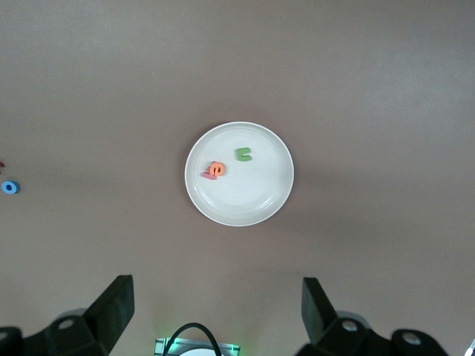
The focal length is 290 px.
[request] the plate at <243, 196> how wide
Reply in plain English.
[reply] 197mm, roughly.
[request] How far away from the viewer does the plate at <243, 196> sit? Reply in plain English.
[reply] Roughly 556mm from the viewpoint.
